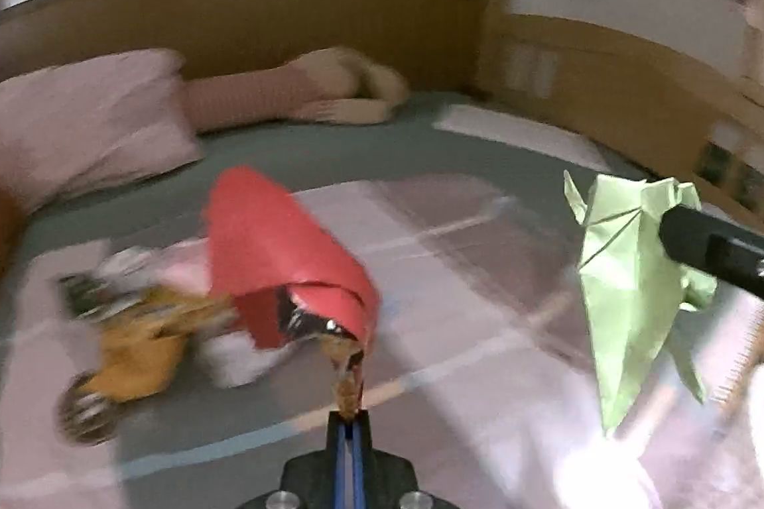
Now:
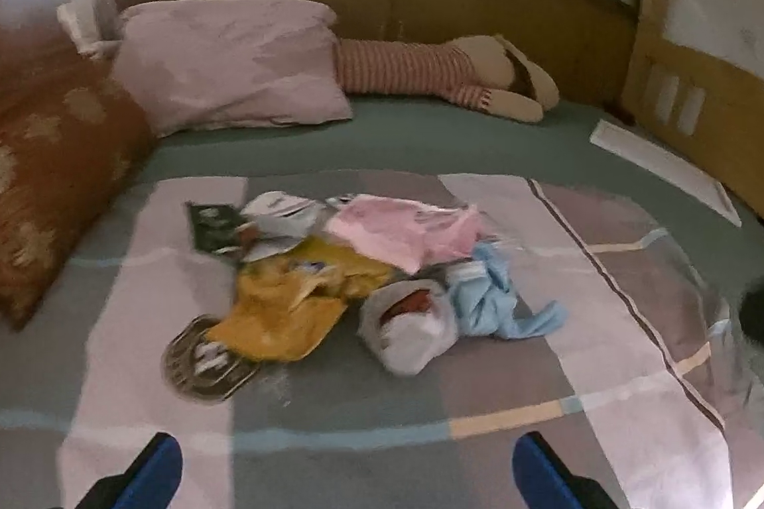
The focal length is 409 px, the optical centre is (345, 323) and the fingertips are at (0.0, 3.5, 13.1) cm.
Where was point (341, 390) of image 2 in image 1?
[198, 411]
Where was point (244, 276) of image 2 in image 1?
[103, 333]
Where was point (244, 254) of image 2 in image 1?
[104, 313]
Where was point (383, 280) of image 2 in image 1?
[219, 309]
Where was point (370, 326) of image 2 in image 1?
[209, 352]
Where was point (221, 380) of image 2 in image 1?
[105, 423]
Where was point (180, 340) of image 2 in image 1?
[65, 398]
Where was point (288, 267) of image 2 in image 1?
[137, 317]
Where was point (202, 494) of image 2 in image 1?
out of view
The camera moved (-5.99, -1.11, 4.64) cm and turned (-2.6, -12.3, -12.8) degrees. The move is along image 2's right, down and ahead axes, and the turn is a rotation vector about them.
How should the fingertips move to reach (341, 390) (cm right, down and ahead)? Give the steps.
In image 1: (198, 411)
Lens distortion: too large to triangulate
Depth: about 29.3 cm
Right of the camera = (x - centre x) * depth / focal length = (341 - 345) * 29.3 / 409 = -0.3 cm
Down from the camera = (y - centre y) * depth / focal length = (390 - 323) * 29.3 / 409 = 4.8 cm
Offset = (right, down, depth) - fingertips = (-0.3, 4.8, 29.3) - (0.0, 3.5, 13.1) = (-0.3, 1.3, 16.2) cm
If I closed now, would that point be between the fingertips? no
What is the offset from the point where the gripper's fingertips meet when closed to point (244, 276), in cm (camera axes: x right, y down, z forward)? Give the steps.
In image 1: (103, 333)
Lens distortion: too large to triangulate
Depth: about 33.0 cm
Right of the camera: about -8.4 cm
Down from the camera: about -3.9 cm
Offset = (right, down, depth) - fingertips = (-8.4, -3.9, 33.0) - (0.0, 3.5, 13.1) = (-8.4, -7.4, 19.9) cm
If I closed now, would that point be between the fingertips? no
